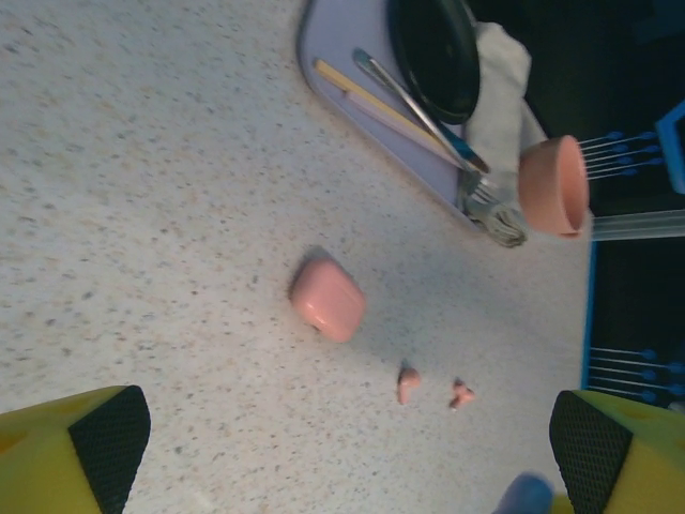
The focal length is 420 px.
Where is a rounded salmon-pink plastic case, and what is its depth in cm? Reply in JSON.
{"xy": [326, 299], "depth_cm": 28.2}
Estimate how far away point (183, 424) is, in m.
0.229
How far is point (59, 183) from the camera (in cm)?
19.2
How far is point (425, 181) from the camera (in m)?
0.389
